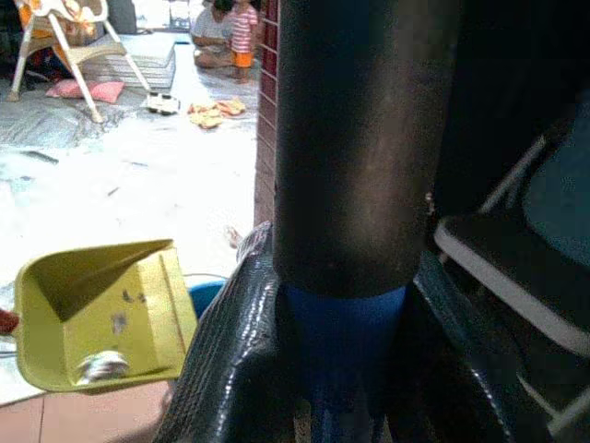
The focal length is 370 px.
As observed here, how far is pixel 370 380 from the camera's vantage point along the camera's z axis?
0.068 metres

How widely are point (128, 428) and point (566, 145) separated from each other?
1.140 m

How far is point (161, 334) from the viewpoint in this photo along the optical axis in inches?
25.74

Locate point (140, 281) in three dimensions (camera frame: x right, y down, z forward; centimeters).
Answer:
(-29.3, 12.5, 71.8)

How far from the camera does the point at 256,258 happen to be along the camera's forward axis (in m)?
0.066

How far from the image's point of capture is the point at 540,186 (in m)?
0.864

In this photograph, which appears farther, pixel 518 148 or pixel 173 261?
pixel 518 148

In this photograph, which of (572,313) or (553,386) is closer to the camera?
(572,313)

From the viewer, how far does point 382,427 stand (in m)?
0.077

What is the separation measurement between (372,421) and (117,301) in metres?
0.714

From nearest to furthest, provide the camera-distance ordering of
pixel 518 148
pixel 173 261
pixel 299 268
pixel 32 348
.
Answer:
pixel 299 268 → pixel 32 348 → pixel 173 261 → pixel 518 148

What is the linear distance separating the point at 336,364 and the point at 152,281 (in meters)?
0.717

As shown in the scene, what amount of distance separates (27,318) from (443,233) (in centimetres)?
79.6

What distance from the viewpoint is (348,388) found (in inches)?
2.64

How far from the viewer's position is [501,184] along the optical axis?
3.077 ft

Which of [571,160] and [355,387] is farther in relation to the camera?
[571,160]

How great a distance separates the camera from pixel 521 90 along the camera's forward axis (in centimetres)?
82.9

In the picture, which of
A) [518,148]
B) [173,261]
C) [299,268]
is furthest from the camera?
[518,148]

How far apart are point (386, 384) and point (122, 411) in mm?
960

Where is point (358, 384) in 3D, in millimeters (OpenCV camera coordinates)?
(12, 30, 67)

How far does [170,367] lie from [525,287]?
0.647 m

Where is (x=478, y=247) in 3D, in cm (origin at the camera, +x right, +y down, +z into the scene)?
(38.5, 6.5, 77.7)

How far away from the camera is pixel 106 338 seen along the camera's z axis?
2.112 ft
